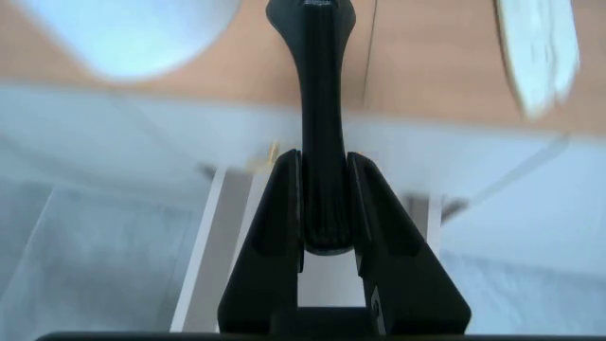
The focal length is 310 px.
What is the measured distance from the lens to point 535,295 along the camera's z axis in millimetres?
785

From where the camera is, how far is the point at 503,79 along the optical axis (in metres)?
0.195

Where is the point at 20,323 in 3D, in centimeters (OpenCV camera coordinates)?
(-91.5, 49.7, 100.0)

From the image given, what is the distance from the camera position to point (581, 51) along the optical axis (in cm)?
19.5

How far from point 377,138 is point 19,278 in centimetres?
133.1

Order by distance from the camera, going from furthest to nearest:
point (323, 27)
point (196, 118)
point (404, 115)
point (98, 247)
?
point (98, 247) > point (196, 118) > point (404, 115) > point (323, 27)

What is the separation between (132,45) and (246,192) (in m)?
0.410

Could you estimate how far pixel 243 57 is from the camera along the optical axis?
23.0 cm

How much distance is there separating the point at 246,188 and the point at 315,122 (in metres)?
0.479

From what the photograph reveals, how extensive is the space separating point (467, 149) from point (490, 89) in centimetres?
7.5

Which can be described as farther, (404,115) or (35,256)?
(35,256)

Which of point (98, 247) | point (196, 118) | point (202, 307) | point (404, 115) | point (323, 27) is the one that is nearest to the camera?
point (323, 27)

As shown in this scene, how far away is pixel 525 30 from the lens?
195mm

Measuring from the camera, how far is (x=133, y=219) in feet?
3.390

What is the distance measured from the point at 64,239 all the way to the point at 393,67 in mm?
1256

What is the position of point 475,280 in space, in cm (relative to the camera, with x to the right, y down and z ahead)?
(46.8, 29.4, 81.8)

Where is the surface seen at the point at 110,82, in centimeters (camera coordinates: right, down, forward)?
(-15.0, -6.9, 24.0)

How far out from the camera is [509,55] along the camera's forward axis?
0.625 feet

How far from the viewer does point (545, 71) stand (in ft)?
0.621

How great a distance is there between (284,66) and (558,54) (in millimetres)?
177

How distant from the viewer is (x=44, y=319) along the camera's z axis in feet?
3.245

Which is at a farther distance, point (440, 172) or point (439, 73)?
point (440, 172)

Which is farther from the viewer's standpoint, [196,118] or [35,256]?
[35,256]
